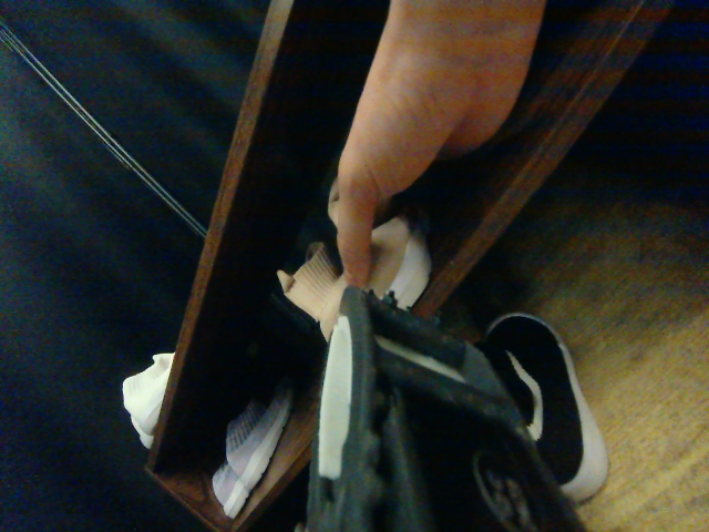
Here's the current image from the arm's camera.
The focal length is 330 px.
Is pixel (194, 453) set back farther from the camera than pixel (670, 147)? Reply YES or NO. YES
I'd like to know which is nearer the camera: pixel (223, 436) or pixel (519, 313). pixel (519, 313)
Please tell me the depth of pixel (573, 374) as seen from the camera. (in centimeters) 20.1cm
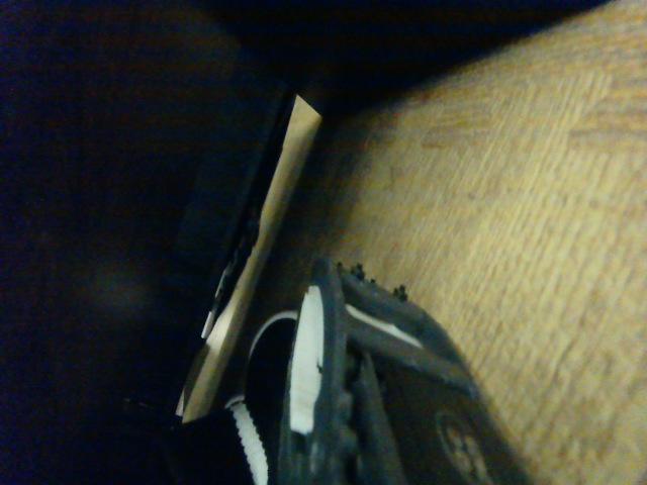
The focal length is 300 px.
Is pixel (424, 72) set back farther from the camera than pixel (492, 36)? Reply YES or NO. YES
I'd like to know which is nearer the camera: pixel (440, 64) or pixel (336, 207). pixel (440, 64)
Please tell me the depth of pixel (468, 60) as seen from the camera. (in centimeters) 11.6cm
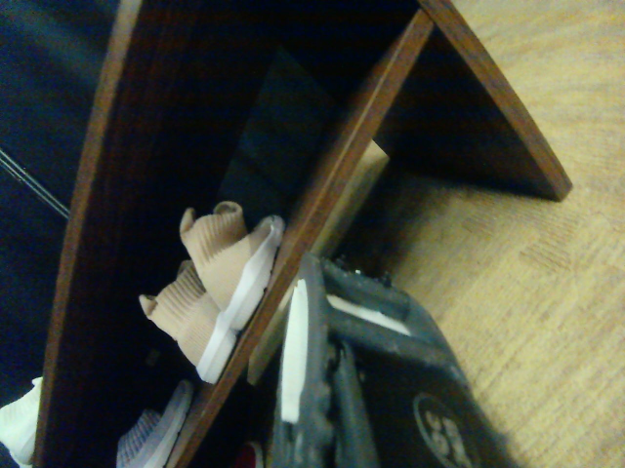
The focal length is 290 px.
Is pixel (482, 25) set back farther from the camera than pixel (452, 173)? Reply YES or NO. YES
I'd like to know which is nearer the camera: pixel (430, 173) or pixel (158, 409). pixel (430, 173)
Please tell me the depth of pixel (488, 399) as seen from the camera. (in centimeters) 15.6cm
